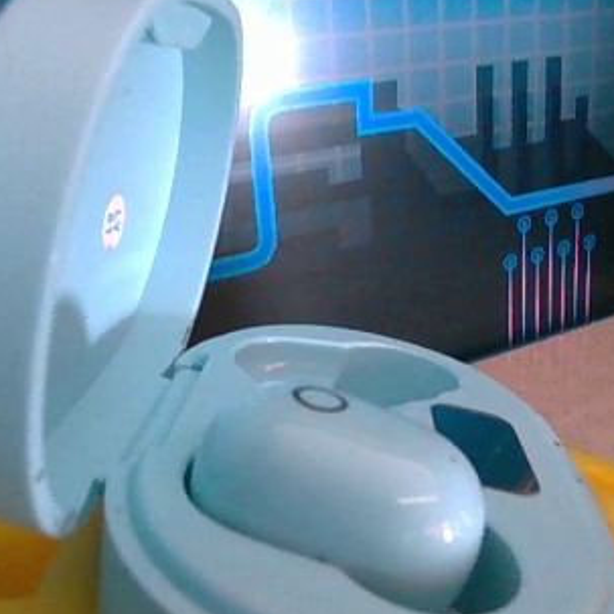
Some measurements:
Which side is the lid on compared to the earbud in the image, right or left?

Left.

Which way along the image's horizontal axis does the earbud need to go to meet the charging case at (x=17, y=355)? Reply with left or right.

Left.

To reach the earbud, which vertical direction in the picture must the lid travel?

Down.

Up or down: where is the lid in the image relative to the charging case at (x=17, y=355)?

Up.

